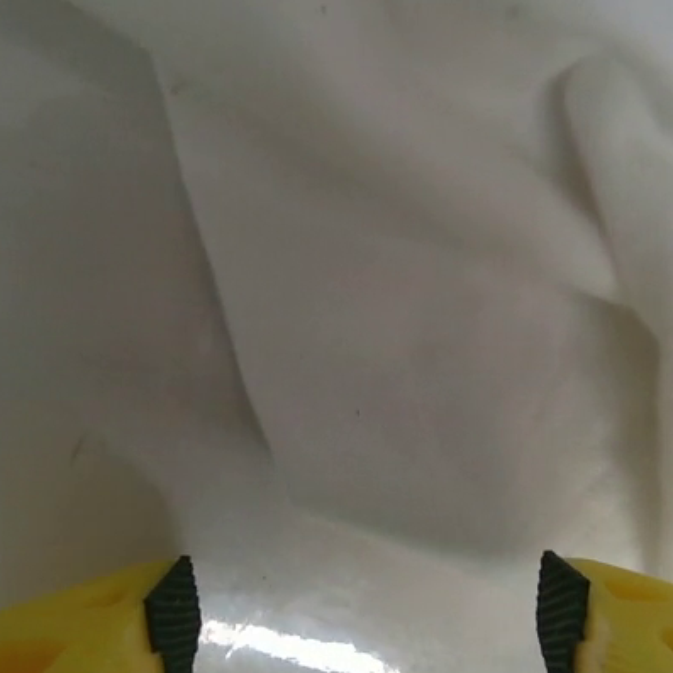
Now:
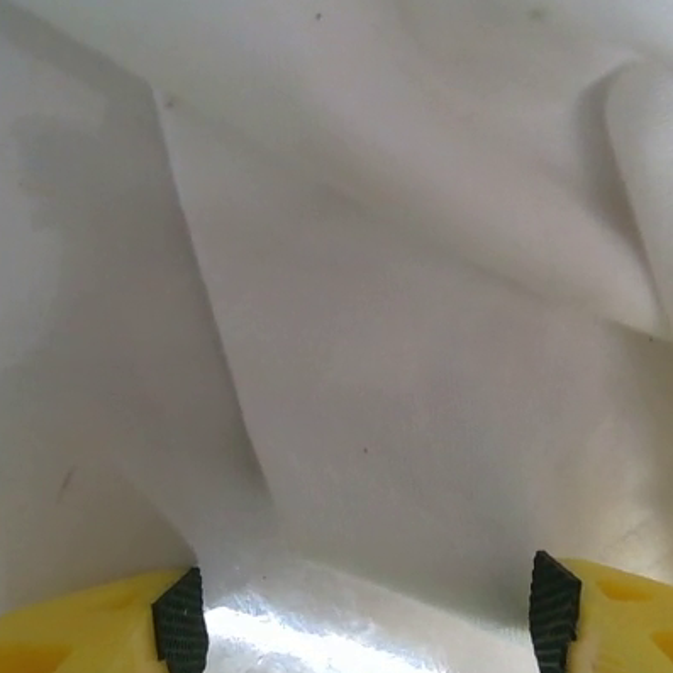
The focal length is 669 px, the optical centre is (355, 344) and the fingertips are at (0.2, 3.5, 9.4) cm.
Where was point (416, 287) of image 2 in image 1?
[404, 260]
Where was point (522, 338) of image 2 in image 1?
[499, 305]
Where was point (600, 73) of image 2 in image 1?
[564, 65]
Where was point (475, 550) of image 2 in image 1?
[461, 502]
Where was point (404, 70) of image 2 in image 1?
[396, 59]
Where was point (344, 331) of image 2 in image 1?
[340, 302]
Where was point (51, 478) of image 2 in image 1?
[54, 457]
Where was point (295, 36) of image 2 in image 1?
[300, 26]
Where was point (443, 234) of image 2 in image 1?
[428, 211]
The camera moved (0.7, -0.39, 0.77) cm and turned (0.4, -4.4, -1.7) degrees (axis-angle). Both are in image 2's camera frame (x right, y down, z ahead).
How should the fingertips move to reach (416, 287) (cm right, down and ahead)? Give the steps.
In image 1: (404, 260)
Lens distortion: small
With the camera's turn undone = (404, 260) rotated by (-0.4, 4.4, 1.7) degrees = (458, 266)
Shift in x = 458 - 416 = 42 px
Pixels from centre = 458 - 355 = 103 px
Depth = (focal length * move right - pixels from centre * move ahead) / shift = (669 * 0.7 - 103 * 0.77) / 42 = (468.3 - 79.31) / 42 = 388.99 / 42 = 9.3 cm
Right of the camera = (x - centre x) * depth / focal length = (416 - 355) * 9.3 / 669 = 0.8 cm
Down from the camera = (y - centre y) * depth / focal length = (287 - 344) * 9.3 / 669 = -0.8 cm
Offset = (right, down, depth) - fingertips = (0.8, -0.8, 9.3) - (0.2, 3.5, 9.4) = (0.6, -4.3, -0.1) cm
Between the fingers? no
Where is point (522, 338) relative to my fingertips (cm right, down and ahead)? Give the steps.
In image 1: (499, 305)
Lens distortion: small
With the camera's turn undone = (499, 305) rotated by (-0.4, 4.4, 1.7) degrees = (555, 314)
Shift in x = 555 - 522 = 33 px
Pixels from centre = 555 - 355 = 200 px
Depth = (focal length * move right - pixels from centre * move ahead) / shift = (669 * 0.7 - 200 * 0.77) / 33 = (468.3 - 154) / 33 = 314.3 / 33 = 9.5 cm
Right of the camera = (x - centre x) * depth / focal length = (522 - 355) * 9.5 / 669 = 2.4 cm
Down from the camera = (y - centre y) * depth / focal length = (338 - 344) * 9.5 / 669 = -0.1 cm
Offset = (right, down, depth) - fingertips = (2.4, -0.1, 9.5) - (0.2, 3.5, 9.4) = (2.2, -3.6, 0.1) cm
Between the fingers? no
